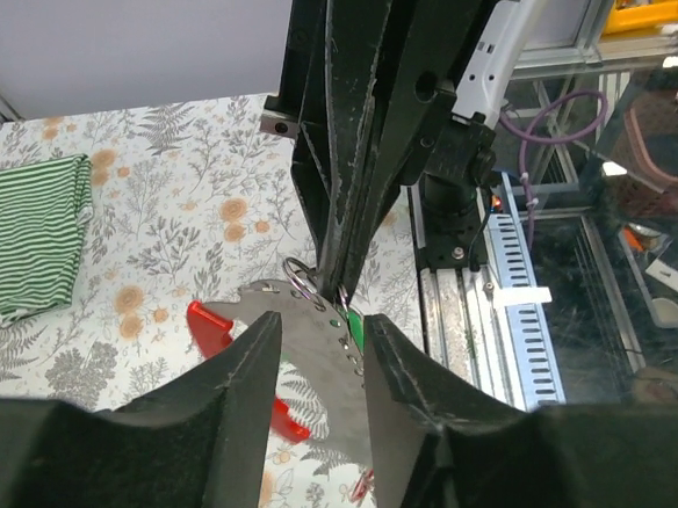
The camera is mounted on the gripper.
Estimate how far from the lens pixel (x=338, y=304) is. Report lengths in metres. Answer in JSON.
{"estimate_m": 0.161}
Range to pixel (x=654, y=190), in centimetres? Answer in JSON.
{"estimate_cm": 57.2}
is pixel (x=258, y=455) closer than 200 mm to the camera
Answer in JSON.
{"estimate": true}
